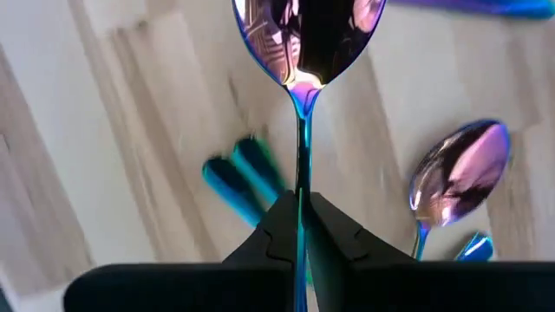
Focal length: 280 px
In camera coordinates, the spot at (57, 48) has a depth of 14.0 cm.
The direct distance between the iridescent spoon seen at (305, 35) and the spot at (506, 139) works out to 14.2 cm.
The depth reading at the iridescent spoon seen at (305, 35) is 8.6 cm.
